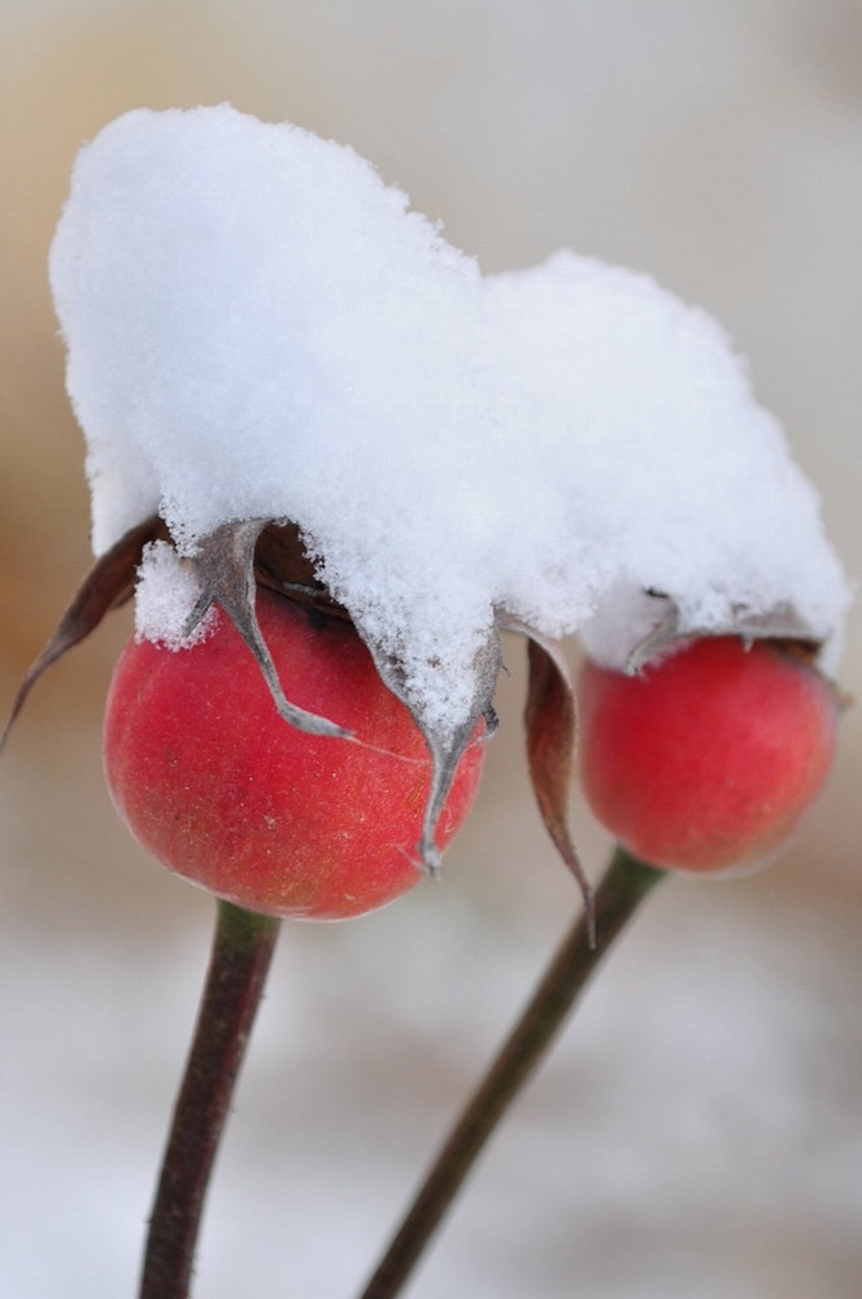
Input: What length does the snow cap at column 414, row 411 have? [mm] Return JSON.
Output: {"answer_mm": 44}
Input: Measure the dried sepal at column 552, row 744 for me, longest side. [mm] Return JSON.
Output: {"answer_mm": 17}
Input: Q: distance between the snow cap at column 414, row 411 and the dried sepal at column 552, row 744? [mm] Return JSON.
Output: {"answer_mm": 20}
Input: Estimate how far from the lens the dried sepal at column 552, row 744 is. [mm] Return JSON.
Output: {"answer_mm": 97}
